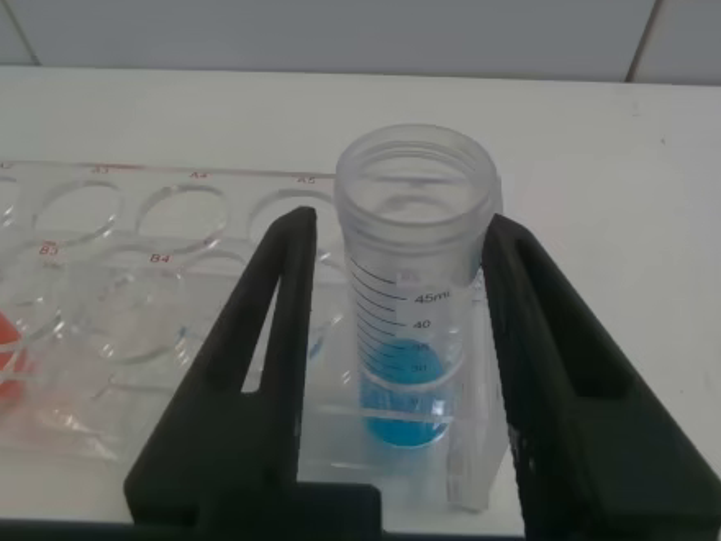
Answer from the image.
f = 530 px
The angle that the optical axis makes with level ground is 51 deg.
